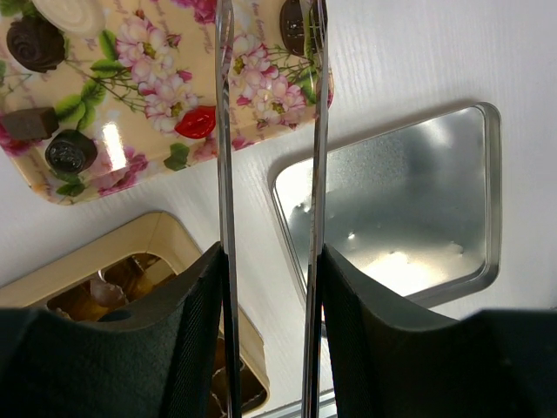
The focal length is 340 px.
distance camera to point (352, 393) ... 8.0 centimeters
point (535, 342) range from camera ... 3.3 centimeters
point (44, 237) camera range ... 25.5 centimeters
which farther point (168, 353) or point (122, 257) ... point (122, 257)
lens-to-point (376, 127) distance ... 25.8 centimeters
point (273, 61) distance from lens ... 22.6 centimeters
real distance point (168, 353) to point (352, 393) ... 4.5 centimeters
